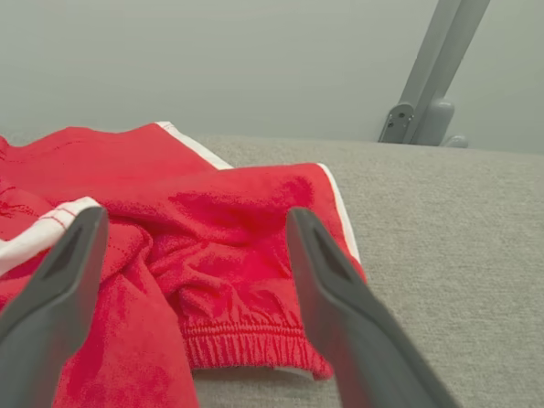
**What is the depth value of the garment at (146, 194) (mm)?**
About 208 mm.

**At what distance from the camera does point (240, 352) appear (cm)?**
Somewhere near 18 cm.

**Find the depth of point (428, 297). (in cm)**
25 cm.

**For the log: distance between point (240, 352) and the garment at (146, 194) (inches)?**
roughly 3 in

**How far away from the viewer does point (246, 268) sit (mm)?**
About 213 mm.

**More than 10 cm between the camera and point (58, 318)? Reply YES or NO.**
NO

